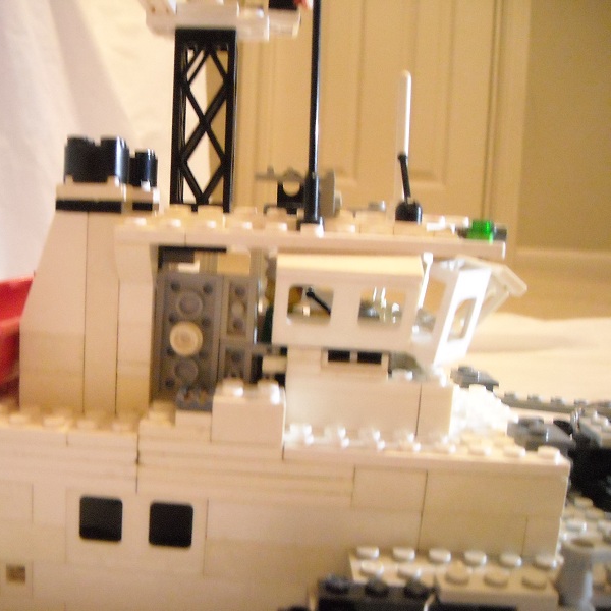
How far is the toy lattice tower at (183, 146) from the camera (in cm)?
22.5
